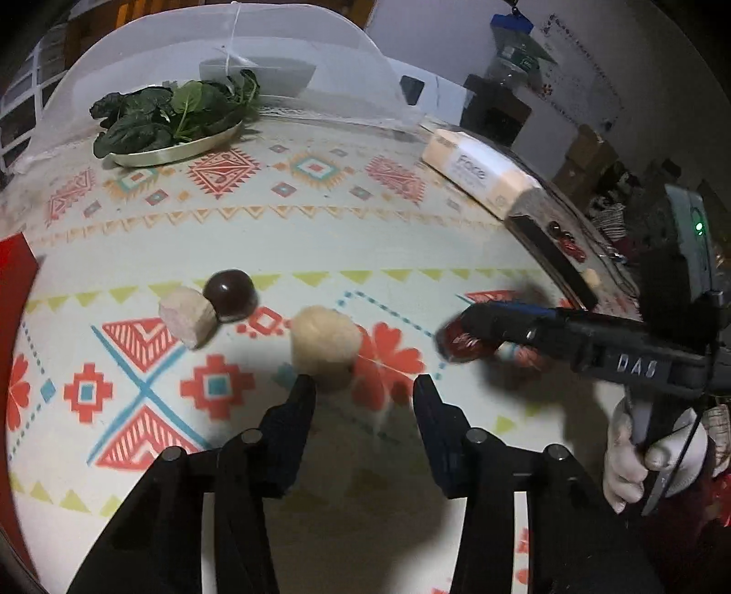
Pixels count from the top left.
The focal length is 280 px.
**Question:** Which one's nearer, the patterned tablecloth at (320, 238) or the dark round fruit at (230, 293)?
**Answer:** the dark round fruit

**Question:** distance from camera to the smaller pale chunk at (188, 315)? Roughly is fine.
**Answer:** approx. 4 in

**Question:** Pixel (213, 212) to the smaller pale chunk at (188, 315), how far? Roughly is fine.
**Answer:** approx. 4 in

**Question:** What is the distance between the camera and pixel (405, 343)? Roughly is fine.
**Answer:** approx. 6 in

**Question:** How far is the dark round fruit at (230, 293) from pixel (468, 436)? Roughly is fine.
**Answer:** approx. 5 in

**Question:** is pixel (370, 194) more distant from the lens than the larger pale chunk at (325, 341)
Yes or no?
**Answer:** yes

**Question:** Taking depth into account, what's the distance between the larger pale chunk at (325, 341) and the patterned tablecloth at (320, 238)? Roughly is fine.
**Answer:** approx. 4 in

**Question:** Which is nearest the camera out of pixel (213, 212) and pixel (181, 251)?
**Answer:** pixel (181, 251)

